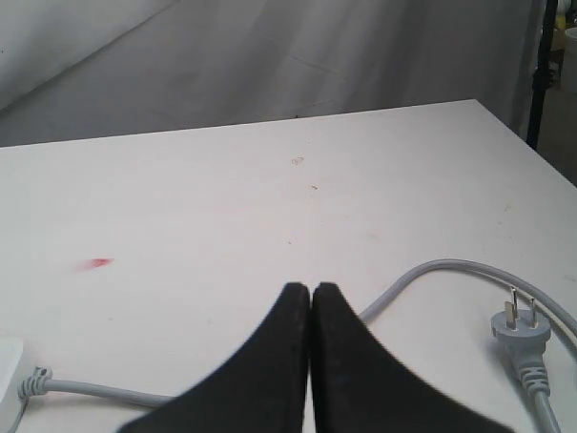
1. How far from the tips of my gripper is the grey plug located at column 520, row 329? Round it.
About 23 centimeters straight-line.
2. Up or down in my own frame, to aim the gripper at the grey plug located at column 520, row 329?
The gripper should go down.
